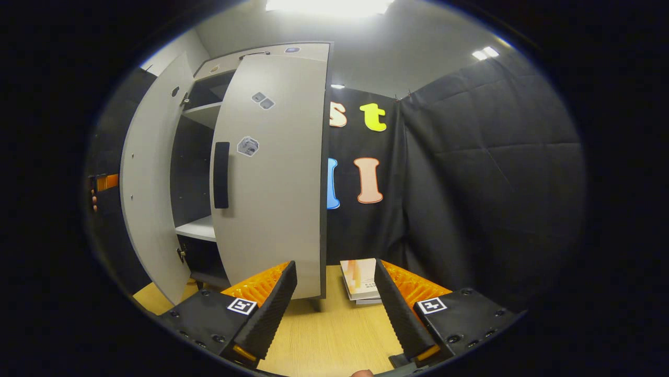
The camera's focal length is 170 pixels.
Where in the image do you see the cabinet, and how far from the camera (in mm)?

(x=193, y=173), 451 mm

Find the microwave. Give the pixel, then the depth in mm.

not visible

